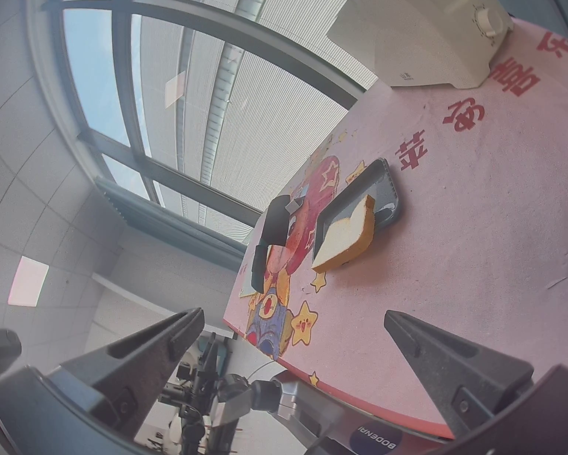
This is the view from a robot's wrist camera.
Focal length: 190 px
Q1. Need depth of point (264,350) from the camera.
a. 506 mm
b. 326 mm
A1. b.

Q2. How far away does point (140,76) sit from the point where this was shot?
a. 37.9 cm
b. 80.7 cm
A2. b.

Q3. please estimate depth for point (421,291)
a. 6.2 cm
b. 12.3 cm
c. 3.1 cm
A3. b.

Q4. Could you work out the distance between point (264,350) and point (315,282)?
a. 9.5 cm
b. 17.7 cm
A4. b.

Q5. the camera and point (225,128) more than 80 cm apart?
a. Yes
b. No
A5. a.

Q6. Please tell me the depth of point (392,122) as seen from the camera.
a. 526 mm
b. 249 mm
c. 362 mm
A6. b.

